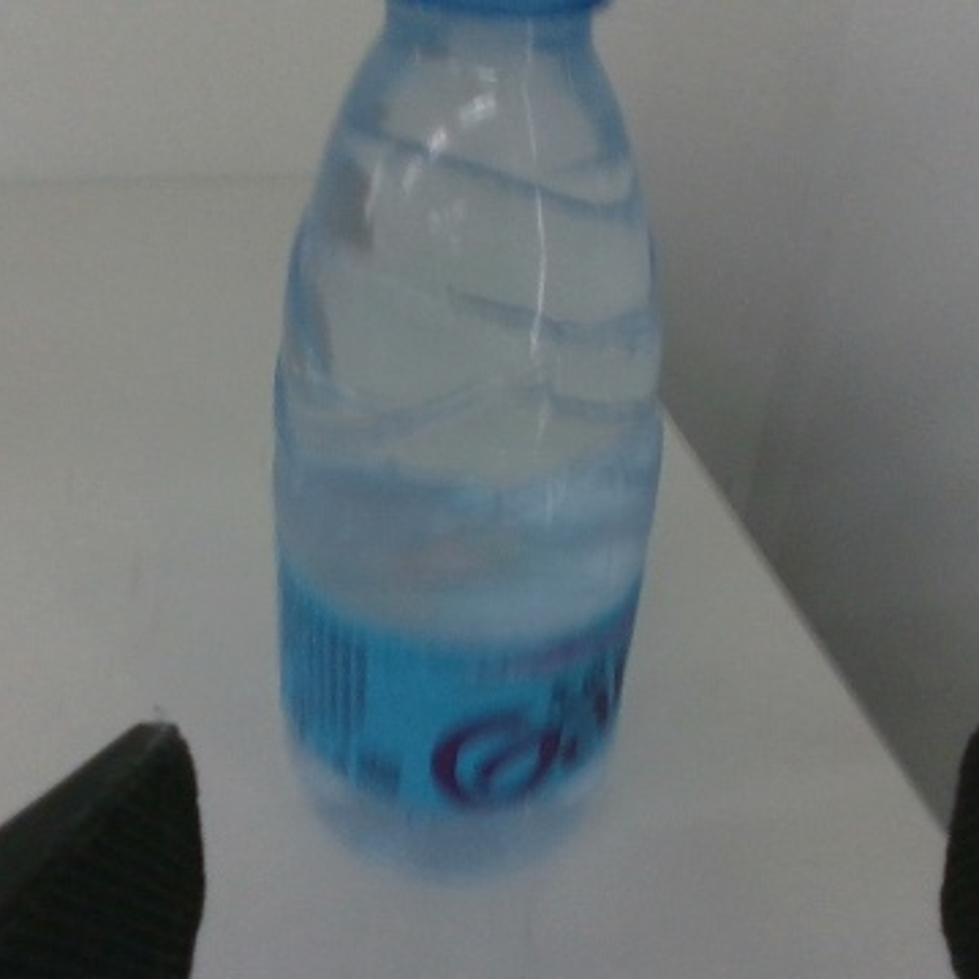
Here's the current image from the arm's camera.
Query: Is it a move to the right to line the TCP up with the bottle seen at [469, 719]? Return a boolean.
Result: false
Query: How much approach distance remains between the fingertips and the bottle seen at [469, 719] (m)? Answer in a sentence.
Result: The approach depth from the fingertips to the bottle seen at [469, 719] is about 0.061m.
